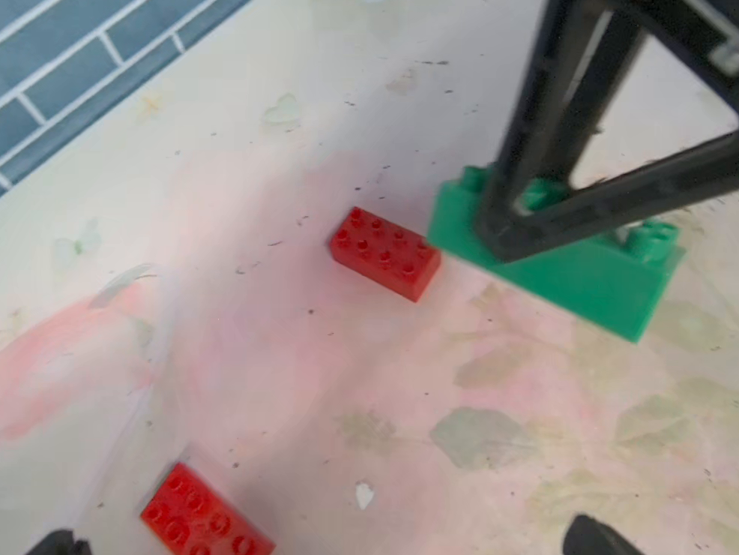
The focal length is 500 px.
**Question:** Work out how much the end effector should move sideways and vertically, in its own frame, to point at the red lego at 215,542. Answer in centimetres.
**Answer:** You'd move 5.4 cm left and 14.3 cm down.

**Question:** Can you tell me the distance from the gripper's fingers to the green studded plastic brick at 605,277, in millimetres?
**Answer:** approx 101 mm

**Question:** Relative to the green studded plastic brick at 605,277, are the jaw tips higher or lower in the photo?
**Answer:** In the photo, the jaw tips appear lower than the green studded plastic brick at 605,277.

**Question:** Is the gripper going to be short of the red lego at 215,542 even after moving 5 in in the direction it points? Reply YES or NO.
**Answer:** NO

